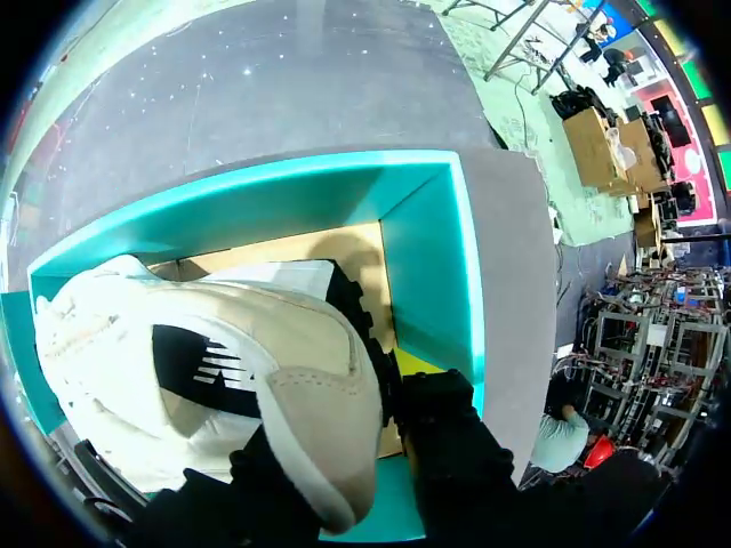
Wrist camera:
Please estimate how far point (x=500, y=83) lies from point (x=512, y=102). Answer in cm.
Approximately 17.1 cm.
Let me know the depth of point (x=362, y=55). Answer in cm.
Estimated at 96.8 cm.
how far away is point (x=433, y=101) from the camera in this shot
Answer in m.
Close to 1.072 m.
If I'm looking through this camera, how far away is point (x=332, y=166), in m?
Point (x=332, y=166) sits about 0.089 m away.
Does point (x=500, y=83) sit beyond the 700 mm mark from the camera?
Yes
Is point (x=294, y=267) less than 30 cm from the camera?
Yes
